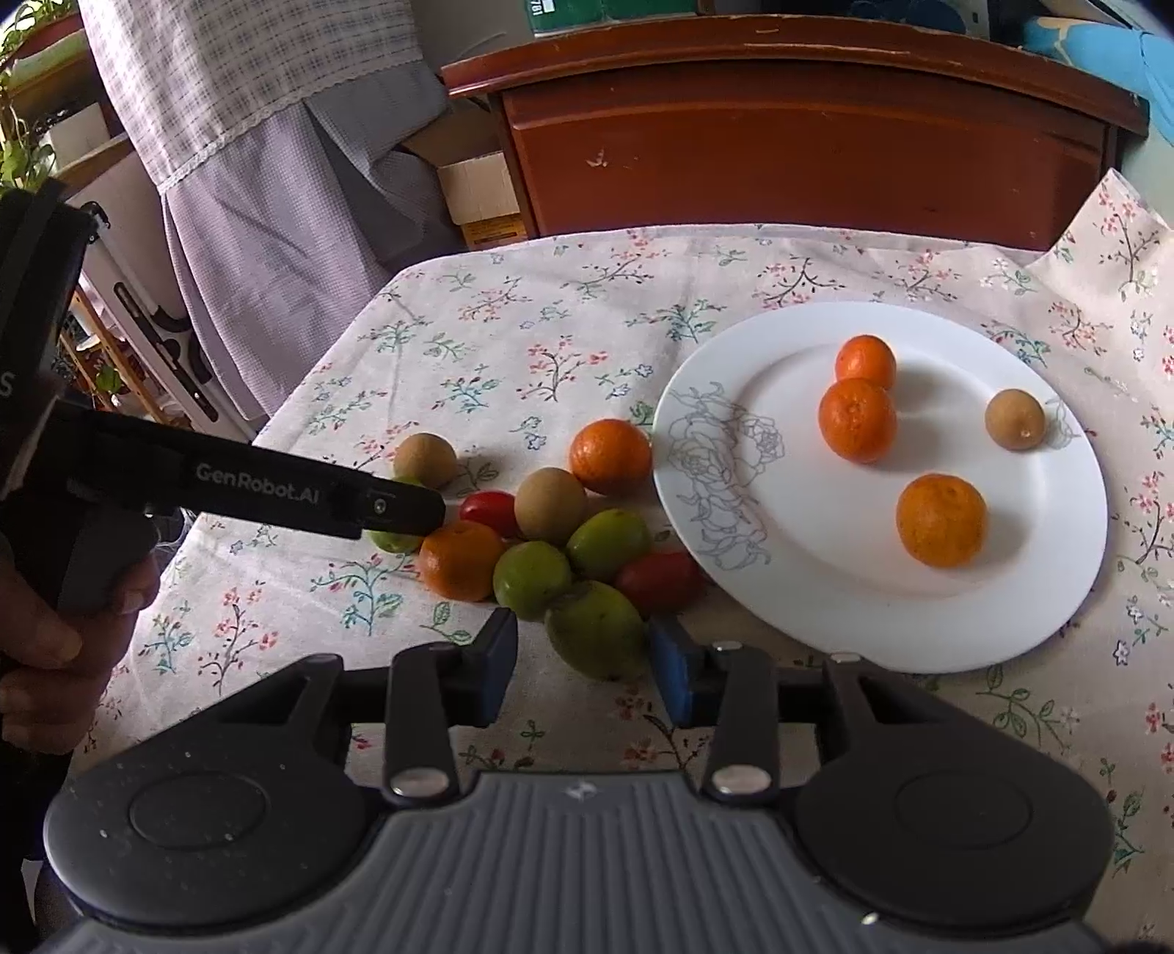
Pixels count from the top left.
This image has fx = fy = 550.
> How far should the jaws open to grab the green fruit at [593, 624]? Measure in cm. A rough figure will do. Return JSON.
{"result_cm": 3}
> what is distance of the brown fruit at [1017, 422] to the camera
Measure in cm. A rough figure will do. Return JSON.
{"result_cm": 18}
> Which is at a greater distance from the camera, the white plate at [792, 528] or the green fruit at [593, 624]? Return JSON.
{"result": "white plate"}
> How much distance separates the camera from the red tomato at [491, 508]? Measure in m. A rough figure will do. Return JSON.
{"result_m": 0.22}
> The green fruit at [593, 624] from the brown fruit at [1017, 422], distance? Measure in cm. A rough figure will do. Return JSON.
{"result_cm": 20}
